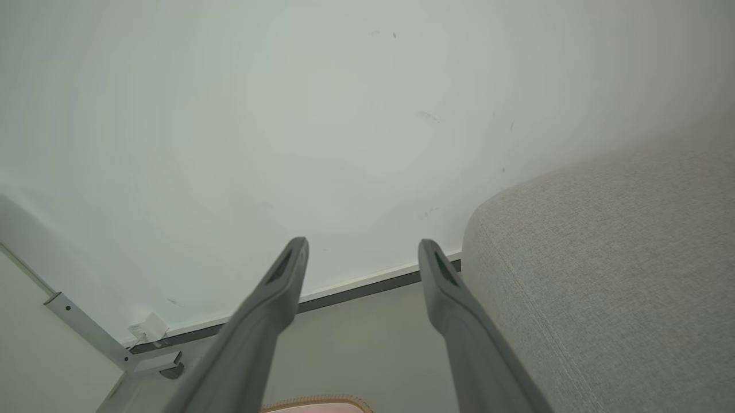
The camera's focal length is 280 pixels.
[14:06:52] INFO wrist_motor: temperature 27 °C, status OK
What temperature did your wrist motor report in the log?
The wrist motor reported a temperature of 27 °C.
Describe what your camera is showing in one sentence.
Two grey gripper fingers point towards a scuffed white wall and a grey floor, with a grey fabric-covered piece of furniture on the right, a metal frame part at the lower left and the edge of something pink at the bottom.
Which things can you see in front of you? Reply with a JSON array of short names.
["white wall", "grey upholstered furniture", "grey floor", "dark strip along the base of the wall", "metal bracket or leg", "pink object with a tan edge", "gripper fingers"]
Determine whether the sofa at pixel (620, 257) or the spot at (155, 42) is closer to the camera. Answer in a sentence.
Between the sofa at pixel (620, 257) and the spot at (155, 42), the one that comes first in depth is the sofa at pixel (620, 257).
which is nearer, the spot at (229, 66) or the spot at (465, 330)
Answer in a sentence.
Looking at the spot at (229, 66) and the spot at (465, 330), the camera sits closer to the spot at (465, 330).
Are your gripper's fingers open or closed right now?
The gripper's fingers are open, with a gap between them.
